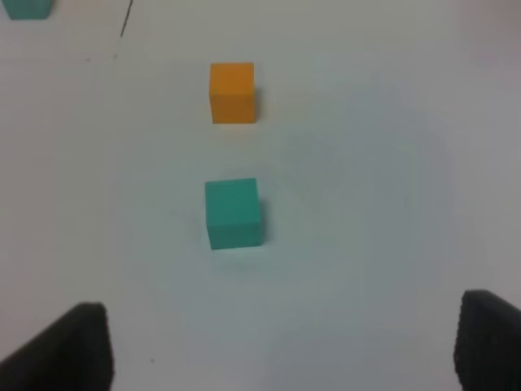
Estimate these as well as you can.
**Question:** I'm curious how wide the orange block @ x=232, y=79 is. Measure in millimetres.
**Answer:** My estimate is 40 millimetres.

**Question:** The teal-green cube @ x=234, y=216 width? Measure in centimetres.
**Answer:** 4.1 centimetres

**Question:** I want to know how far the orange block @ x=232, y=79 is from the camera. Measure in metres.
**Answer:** 0.448 metres or so.

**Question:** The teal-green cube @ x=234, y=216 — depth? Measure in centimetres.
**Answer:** Roughly 36.9 centimetres from the viewpoint.

